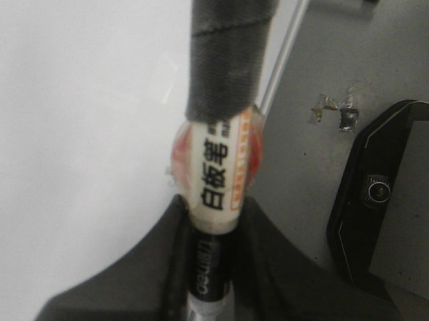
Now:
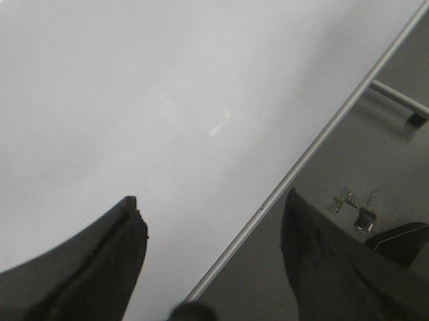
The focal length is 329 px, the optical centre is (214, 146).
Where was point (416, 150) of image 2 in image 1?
[379, 26]
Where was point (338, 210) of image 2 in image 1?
[319, 119]
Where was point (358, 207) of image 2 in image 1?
[338, 109]
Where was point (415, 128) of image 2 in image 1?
[373, 4]
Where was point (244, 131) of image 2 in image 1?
[178, 112]
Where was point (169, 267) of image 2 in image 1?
hidden
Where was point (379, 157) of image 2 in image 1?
[345, 48]
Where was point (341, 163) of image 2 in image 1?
[308, 70]
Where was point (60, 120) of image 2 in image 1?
out of view
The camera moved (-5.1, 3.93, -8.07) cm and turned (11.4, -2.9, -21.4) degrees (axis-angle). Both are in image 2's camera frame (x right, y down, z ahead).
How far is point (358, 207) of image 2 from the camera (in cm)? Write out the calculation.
In image 1: (338, 109)
Lens distortion: small
Without the rotation = (338, 109) rotated by (-11.4, 2.9, 21.4) degrees = (351, 226)
Parallax in y = 226 - 207 = 19 px
Pixels from centre = 226 - 146 = 80 px
Depth = (focal length * move down - pixels from centre * move ahead) / parallax = (329 * 3.93 - 80 * (-8.07)) / 19 = (1292.97 - (-645.6)) / 19 = 1938.57 / 19 = 102.0 cm
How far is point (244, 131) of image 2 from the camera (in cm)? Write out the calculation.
In image 1: (178, 112)
Lens distortion: small
Without the rotation = (178, 112) rotated by (-11.4, 2.9, 21.4) degrees = (197, 169)
Parallax in x = 197 - 244 = -47 px
Pixels from centre = 197 - 214 = -17 px
Depth = (focal length * move right - pixels from centre * move ahead) / parallax = (329 * (-5.1) - (-17) * (-8.07)) / (-47) = (-1677.9 - 137.19) / (-47) = -1815.09 / (-47) = 38.6 cm
